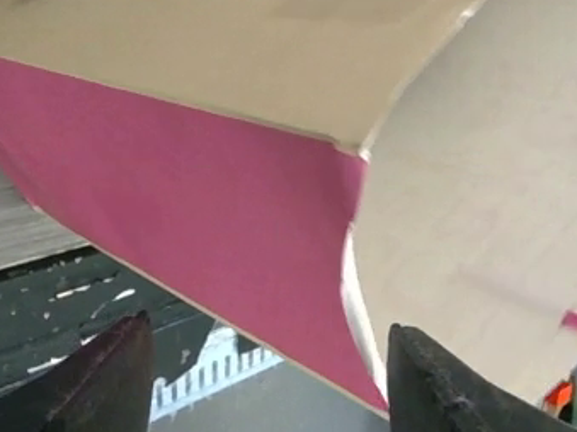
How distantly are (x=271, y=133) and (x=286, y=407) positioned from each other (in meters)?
0.46

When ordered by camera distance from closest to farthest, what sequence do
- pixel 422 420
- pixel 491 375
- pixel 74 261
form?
pixel 422 420
pixel 491 375
pixel 74 261

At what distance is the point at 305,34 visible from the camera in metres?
0.15

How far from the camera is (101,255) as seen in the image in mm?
413

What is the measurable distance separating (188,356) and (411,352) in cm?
36.7

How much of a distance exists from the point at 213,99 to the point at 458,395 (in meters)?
0.07

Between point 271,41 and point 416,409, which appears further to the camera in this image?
point 271,41

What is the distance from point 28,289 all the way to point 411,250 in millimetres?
223

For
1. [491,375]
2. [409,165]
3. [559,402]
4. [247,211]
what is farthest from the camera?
[559,402]

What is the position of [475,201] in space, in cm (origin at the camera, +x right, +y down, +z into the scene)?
(6.7, -0.5, 26.6)

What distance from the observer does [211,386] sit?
1.643 ft

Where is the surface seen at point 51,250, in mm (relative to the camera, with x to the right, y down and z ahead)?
(-126, 19, 389)

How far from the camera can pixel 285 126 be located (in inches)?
5.04

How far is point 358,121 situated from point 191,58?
5.8 cm

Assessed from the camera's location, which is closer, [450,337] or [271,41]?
[271,41]

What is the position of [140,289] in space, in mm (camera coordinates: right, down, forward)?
(-89, 45, 438)

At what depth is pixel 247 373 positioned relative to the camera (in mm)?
524

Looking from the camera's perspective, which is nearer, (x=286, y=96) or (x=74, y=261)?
(x=286, y=96)

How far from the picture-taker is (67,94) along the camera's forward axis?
0.20 m

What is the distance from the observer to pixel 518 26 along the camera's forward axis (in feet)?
1.00

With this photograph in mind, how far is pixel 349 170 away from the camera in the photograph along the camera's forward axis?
12.1 cm

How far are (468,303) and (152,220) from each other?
0.339ft

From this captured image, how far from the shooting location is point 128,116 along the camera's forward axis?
178mm
